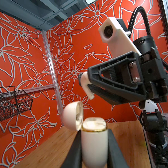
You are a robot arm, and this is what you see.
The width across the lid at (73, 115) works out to 1.9 centimeters.
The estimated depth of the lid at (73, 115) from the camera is 8.0 centimeters.
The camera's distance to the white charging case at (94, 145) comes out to 6.7 centimeters.
